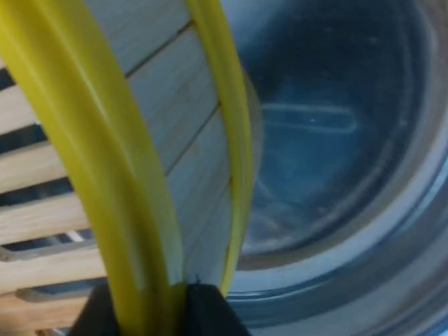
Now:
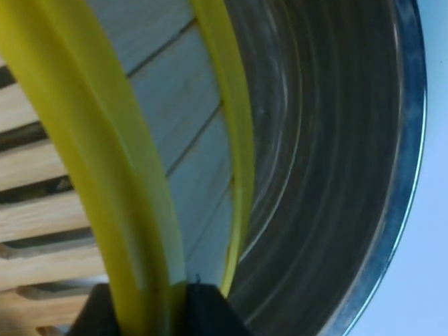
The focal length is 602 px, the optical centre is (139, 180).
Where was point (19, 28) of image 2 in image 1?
moved
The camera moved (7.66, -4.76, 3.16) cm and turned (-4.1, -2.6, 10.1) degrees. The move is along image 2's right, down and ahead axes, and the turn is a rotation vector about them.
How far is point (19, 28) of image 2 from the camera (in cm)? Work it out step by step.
In image 1: it moved, so can't triangulate
Depth by eye ≈ 7.7 cm
